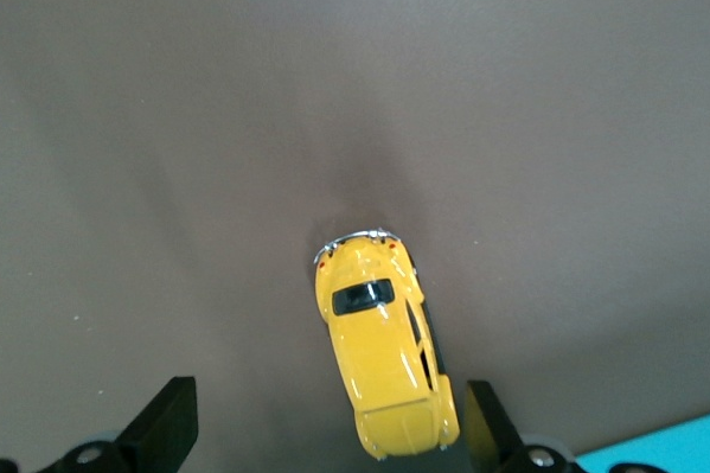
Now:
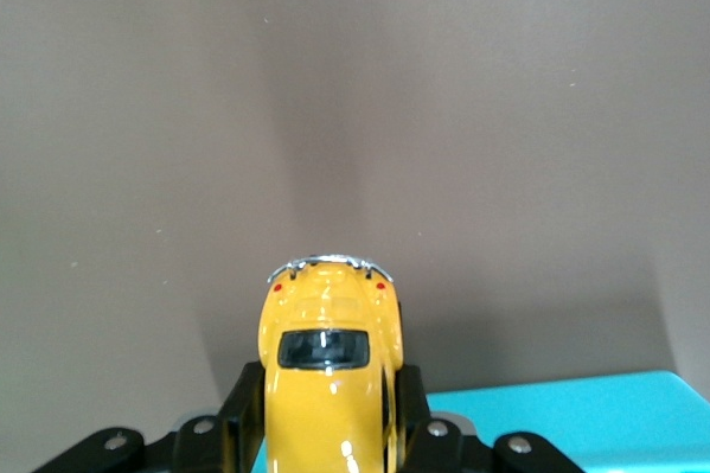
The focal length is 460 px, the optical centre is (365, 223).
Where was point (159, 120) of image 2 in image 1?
[49, 153]
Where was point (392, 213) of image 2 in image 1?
[431, 223]
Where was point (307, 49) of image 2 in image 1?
[260, 3]
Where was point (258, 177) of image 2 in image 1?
[219, 208]
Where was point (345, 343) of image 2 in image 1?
moved
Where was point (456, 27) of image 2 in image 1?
out of view
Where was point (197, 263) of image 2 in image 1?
[148, 355]
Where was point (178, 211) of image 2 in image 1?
[104, 283]
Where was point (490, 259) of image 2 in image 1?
[584, 260]
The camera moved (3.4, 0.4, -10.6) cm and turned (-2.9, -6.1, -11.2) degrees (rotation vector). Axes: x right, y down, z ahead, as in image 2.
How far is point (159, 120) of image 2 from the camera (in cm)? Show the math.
In image 1: (49, 153)
Lens distortion: small
Corrected for the turn = (49, 153) rotated by (2.9, 6.1, 11.2) degrees = (133, 82)
Shift in y = 82 − 120 = -38 px
Pixels from centre = 82 − 223 = -141 px
Depth = (focal length × move down − pixels from centre × move ahead) ÷ shift = (460 × 0.4 − (-141) × (-10.6)) ÷ (-38) = (184 − 1494.6) ÷ (-38) = -1310.6 ÷ (-38) = 34.5 cm
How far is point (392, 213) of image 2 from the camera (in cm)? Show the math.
In image 1: (431, 223)
Lens distortion: small
Corrected for the turn = (431, 223) rotated by (2.9, 6.1, 11.2) degrees = (483, 218)
Shift in x = 483 − 392 = 91 px
Pixels from centre = 483 − 365 = 118 px
Depth = (focal length × move right − pixels from centre × move ahead) ÷ shift = (460 × 3.4 − 118 × (-10.6)) ÷ 91 = (1564 − (-1250.8)) ÷ 91 = 2814.8 ÷ 91 = 30.9 cm
